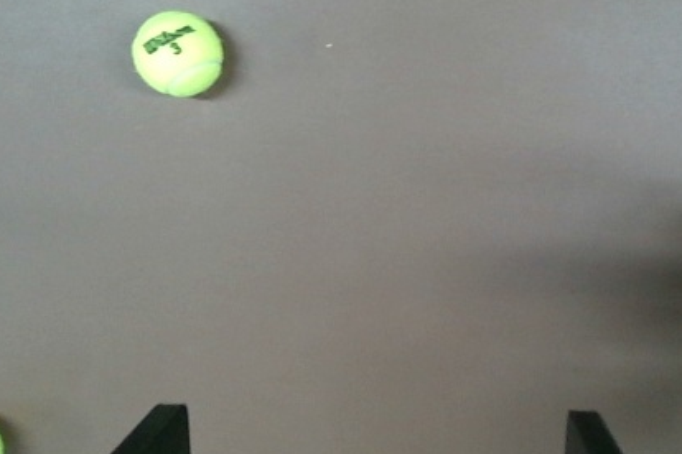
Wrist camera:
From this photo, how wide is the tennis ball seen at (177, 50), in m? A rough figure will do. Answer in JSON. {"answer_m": 0.07}
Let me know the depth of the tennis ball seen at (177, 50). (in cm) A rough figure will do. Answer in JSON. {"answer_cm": 49}
